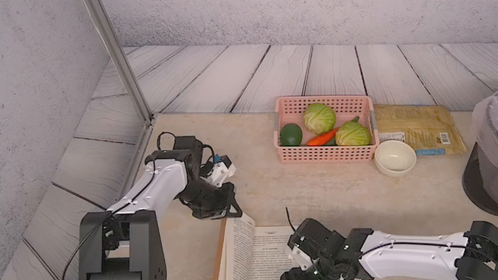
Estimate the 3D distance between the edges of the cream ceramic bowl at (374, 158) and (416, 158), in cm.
11.6
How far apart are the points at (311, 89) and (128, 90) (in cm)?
56.3
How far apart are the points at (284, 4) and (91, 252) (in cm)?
74.2
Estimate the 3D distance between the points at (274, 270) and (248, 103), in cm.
56.6
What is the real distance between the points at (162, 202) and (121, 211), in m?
0.07
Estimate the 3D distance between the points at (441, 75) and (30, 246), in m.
1.12
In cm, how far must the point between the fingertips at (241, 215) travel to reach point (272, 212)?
12.4
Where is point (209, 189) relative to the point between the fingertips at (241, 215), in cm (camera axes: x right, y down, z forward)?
-5.0, -7.5, -10.4
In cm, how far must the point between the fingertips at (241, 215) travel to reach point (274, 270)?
15.0
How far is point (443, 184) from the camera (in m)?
1.06
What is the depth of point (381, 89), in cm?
120.2
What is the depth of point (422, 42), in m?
1.08
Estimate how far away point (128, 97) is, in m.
1.18
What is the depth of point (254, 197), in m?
1.04
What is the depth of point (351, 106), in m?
1.20
